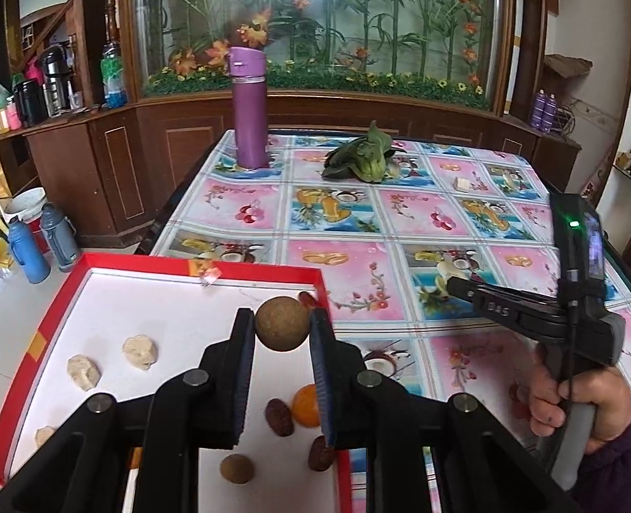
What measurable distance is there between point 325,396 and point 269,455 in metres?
0.159

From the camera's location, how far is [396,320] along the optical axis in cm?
31.6

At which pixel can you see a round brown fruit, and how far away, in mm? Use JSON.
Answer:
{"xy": [282, 325], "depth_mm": 110}

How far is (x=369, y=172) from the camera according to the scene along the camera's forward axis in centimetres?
52.6

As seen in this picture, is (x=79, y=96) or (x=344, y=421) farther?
(x=79, y=96)

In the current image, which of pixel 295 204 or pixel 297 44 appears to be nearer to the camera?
pixel 295 204

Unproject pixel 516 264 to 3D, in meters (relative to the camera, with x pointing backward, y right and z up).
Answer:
(-0.397, 0.295, -0.016)

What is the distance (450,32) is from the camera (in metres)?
1.164

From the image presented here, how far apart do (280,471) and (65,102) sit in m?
1.827

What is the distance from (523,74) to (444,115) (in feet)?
2.144

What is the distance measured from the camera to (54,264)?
129.8cm

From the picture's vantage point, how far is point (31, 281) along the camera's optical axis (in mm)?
1163

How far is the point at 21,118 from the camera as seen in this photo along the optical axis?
3.002 feet

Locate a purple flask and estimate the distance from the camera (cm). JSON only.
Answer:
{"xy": [250, 108], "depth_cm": 49.6}

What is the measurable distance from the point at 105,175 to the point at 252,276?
1351mm

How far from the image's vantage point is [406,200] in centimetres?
50.9

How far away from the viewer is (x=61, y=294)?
23.5cm

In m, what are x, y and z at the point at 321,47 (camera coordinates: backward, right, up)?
(-1.196, 0.050, 0.925)

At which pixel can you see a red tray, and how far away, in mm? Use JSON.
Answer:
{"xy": [159, 266], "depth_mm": 303}

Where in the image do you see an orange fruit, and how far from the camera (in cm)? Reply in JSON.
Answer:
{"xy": [306, 407], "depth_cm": 20.9}

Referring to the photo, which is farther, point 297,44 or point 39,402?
point 297,44

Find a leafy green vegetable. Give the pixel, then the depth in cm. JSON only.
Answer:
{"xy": [361, 157], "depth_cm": 51.3}

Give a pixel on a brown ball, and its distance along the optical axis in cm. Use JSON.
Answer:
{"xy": [237, 469], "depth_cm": 16.8}
